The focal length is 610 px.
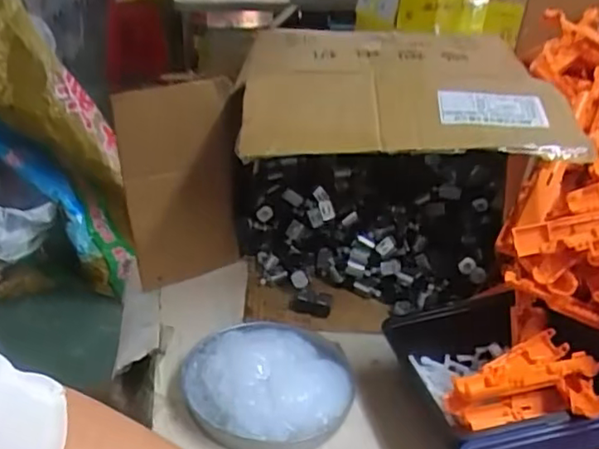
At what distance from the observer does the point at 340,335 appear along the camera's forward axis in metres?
0.609

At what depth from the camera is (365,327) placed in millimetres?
618

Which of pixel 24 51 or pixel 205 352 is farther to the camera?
pixel 24 51

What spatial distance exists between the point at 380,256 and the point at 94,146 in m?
1.247

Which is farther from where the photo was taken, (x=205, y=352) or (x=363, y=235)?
(x=363, y=235)

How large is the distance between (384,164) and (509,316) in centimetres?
22.2

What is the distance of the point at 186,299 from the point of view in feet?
2.110

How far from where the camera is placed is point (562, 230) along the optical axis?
1.643 feet

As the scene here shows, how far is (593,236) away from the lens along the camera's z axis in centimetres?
47.5

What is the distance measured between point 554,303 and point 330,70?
0.960ft

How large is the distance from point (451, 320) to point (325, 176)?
23.2cm

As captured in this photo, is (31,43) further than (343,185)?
Yes

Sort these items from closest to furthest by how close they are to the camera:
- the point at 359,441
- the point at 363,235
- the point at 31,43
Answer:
the point at 359,441 < the point at 363,235 < the point at 31,43

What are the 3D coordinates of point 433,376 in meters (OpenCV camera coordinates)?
(0.116, 0.132, 0.532)

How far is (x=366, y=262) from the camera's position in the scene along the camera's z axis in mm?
650

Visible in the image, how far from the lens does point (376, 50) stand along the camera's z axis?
2.151 ft

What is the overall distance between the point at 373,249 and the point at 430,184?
0.117 meters

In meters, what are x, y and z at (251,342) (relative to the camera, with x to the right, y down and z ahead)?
(-0.044, 0.108, 0.553)

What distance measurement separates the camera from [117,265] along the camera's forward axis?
177.5 cm

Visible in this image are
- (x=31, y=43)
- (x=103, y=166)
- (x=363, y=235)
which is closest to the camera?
(x=363, y=235)

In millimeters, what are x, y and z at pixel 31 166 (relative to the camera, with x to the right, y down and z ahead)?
(-755, -165, 1693)

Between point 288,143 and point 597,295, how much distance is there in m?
0.268

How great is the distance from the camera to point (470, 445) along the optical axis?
1.344 ft
